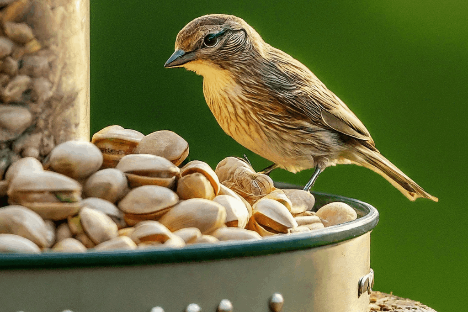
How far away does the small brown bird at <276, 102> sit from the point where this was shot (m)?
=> Approximately 0.339 m.
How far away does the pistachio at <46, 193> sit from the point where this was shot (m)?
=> Approximately 0.218 m.
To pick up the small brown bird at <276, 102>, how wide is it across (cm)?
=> Approximately 4.2 cm.
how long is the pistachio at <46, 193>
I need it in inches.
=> Approximately 0.7 in.
